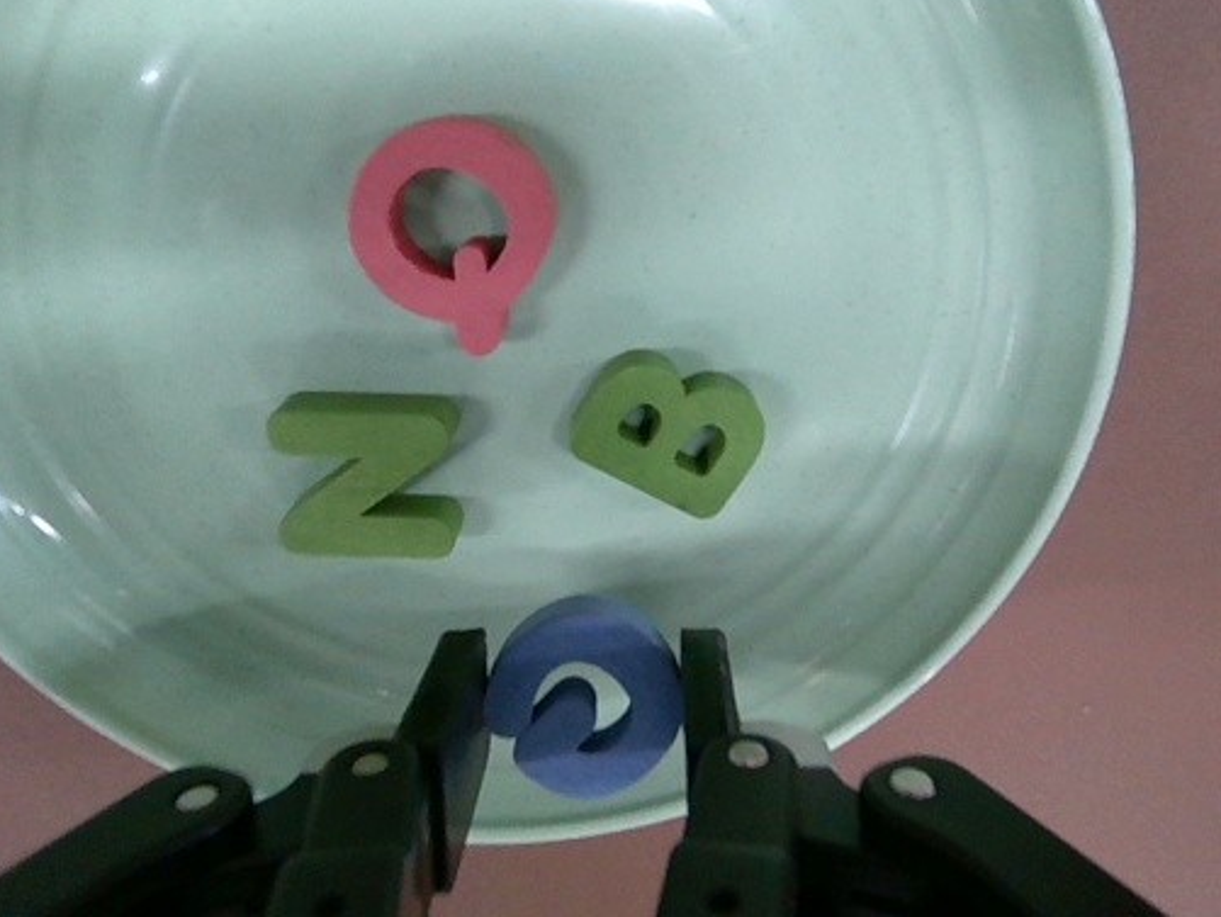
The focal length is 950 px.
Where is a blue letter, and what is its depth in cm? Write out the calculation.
Pixel: (580, 699)
Edges: (527, 617), (646, 775)
Apparent size = √((646 - 527)² + (775 - 617)²) = 198 px
True size ≈ 3.2 cm
Distance = focal length × true size / apparent size = 950 × 3.2 / 198 = 15.4 cm
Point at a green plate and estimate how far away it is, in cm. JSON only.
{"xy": [927, 42], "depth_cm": 14.2}
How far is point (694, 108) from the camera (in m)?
0.151
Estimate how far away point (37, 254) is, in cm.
15.2
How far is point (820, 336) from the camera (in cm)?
16.4
